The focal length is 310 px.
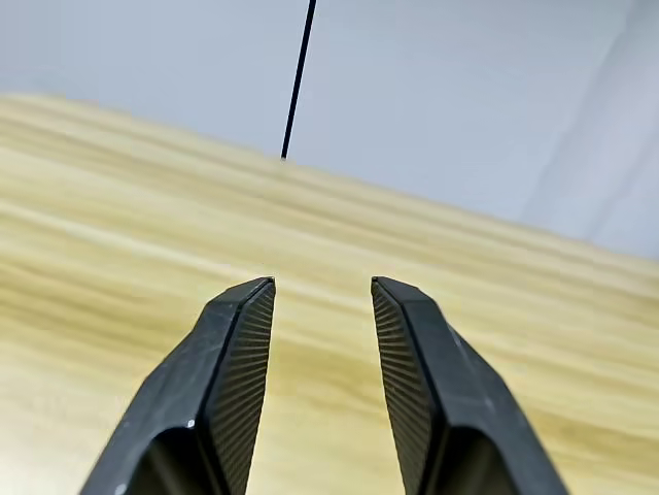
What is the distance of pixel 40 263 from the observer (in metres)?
0.24

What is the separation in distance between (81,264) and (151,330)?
101 mm

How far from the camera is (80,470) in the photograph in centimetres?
13.2

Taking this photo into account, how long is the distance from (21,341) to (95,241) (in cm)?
12.9

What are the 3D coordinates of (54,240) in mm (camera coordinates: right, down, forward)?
(-238, -21, 271)

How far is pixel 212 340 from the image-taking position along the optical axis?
0.209 feet

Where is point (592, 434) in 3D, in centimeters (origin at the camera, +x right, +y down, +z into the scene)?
(18.6, 11.9, 21.7)

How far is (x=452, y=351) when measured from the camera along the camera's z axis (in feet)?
0.20

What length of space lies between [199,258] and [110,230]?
0.306 ft

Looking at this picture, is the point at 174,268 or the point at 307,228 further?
the point at 307,228

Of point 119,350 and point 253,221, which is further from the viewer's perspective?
point 253,221

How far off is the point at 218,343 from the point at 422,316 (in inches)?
1.72

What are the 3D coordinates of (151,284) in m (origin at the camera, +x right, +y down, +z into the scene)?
(-0.142, 0.015, 0.252)

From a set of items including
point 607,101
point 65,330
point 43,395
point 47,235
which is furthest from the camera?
point 607,101

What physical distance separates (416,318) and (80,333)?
0.22 meters

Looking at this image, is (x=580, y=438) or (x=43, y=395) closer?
(x=43, y=395)

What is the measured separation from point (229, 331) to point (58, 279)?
0.796 feet

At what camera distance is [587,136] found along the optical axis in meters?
0.88

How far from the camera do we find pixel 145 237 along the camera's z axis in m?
0.31

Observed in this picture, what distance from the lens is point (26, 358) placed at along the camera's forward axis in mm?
171

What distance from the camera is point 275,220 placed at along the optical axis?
432 mm

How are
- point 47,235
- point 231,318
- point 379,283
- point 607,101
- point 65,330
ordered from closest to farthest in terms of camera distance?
point 231,318 → point 379,283 → point 65,330 → point 47,235 → point 607,101

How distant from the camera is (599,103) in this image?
0.85 meters
